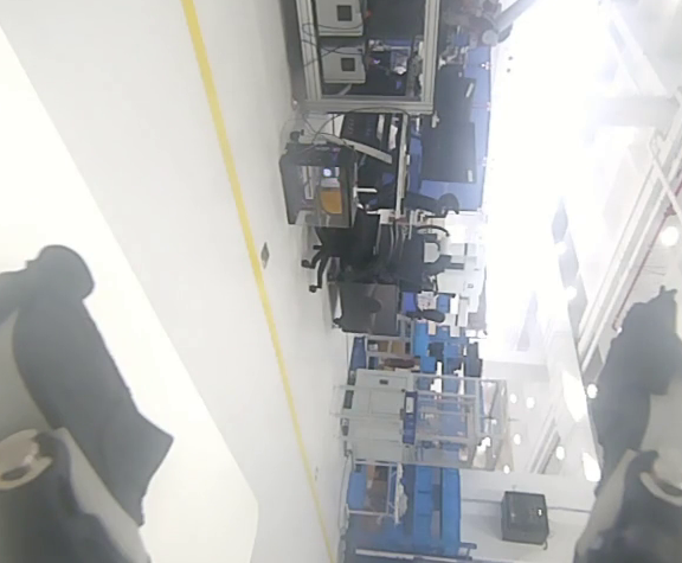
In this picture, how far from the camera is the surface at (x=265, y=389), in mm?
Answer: 3187 mm or so.
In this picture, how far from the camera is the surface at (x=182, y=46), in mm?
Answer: 1911 mm or so.
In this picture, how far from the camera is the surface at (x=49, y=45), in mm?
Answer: 1324 mm or so.
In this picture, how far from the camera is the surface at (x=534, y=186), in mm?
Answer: 6302 mm or so.
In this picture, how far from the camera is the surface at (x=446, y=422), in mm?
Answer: 5936 mm or so.
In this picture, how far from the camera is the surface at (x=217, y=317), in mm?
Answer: 2407 mm or so.
